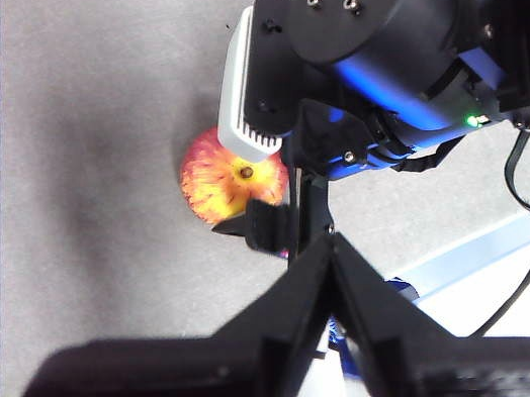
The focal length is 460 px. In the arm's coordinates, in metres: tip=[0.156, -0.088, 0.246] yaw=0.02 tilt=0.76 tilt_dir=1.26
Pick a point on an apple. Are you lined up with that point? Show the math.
Apple: pixel (219, 180)
Spot straight below the gripper: (234, 303)
Gap right in the picture ≈ -0.023 m
Gap up in the picture ≈ 0.074 m
Picture right, in the arm's axes = (cos(yaw), sin(yaw)) = (cos(0.02), sin(0.02)) = (1.000, 0.020)
Picture up, in the arm's axes = (-sin(yaw), cos(yaw)) = (-0.020, 1.000)
Move = gap right · picture right + gap up · picture up = -0.023 · (1.000, 0.020) + 0.074 · (-0.020, 1.000) = (-0.024, 0.074) m
Goal = tip + move = (0.156, -0.088) + (-0.024, 0.074) = (0.132, -0.014) m
Length of the move = √((-0.024)² + 0.074²) = 0.078 m
Lined up (within 0.02 m)? 0.078 ≥ 0.02, so no
